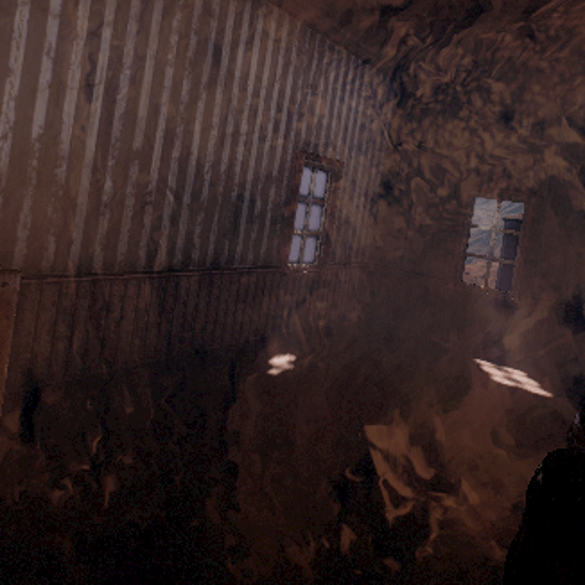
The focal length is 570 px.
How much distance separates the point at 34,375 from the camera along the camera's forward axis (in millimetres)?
4750

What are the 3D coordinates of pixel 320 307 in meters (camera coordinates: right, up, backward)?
(0.42, -0.18, -8.11)

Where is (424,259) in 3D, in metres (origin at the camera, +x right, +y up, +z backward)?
(2.03, 0.52, -8.59)

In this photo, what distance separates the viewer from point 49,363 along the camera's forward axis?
190 inches

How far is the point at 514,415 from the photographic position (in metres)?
5.51

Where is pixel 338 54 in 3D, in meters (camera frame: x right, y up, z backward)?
(0.60, 3.10, -7.12)

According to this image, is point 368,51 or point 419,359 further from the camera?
point 368,51

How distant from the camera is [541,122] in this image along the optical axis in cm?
746

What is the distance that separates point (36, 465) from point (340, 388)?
2.77 meters

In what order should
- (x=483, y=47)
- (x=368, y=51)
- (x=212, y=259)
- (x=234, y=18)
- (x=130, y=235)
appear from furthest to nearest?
(x=368, y=51), (x=483, y=47), (x=212, y=259), (x=234, y=18), (x=130, y=235)

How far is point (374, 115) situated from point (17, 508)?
22.2ft

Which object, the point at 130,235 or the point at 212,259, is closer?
the point at 130,235

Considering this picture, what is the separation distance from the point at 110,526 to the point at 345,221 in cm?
578

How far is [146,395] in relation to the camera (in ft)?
16.0

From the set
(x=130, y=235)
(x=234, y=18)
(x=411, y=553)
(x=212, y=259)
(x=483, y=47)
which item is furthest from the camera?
(x=483, y=47)

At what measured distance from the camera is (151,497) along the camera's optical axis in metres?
3.45

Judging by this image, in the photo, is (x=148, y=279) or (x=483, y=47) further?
(x=483, y=47)

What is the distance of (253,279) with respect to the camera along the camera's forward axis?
671 centimetres

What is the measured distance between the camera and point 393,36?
22.6ft

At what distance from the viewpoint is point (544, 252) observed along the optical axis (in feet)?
24.9

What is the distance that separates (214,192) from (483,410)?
342 cm

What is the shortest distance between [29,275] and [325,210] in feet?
13.5

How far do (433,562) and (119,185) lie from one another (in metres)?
3.66
